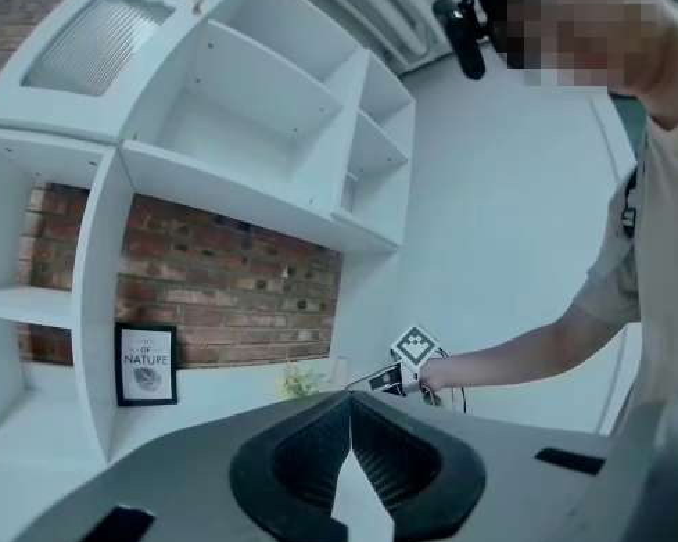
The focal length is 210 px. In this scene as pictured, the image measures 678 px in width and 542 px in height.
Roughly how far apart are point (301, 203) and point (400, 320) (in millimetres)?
738

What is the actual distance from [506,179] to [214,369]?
122.5 centimetres

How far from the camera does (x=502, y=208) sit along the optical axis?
0.69m

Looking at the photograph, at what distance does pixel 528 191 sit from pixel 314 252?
871 millimetres

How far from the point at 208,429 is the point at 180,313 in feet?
1.90

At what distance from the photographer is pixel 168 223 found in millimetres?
463

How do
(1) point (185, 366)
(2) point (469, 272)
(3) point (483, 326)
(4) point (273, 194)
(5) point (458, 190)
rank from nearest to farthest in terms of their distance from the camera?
(4) point (273, 194), (1) point (185, 366), (3) point (483, 326), (2) point (469, 272), (5) point (458, 190)

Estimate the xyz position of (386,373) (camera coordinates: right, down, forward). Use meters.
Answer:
(0.085, 0.184, 0.344)

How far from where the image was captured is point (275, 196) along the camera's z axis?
0.36 m

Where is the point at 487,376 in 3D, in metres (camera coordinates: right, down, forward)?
(0.252, 0.174, 0.282)

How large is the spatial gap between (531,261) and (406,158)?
1.864 feet

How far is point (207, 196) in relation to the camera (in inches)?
14.94

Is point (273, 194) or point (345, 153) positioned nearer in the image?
point (273, 194)

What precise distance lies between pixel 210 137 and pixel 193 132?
46 mm

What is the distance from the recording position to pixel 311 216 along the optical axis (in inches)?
17.59

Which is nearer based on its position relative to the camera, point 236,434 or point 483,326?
point 236,434

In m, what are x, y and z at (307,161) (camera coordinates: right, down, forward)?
(-0.087, -0.301, 0.545)

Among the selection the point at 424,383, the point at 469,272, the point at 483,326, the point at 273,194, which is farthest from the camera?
the point at 469,272

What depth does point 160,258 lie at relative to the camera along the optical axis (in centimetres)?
45.2

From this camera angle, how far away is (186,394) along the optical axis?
41.7 centimetres

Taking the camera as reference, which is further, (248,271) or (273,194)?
(248,271)

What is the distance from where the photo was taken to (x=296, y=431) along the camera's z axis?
6.1 centimetres

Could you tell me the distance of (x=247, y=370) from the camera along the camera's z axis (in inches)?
21.56
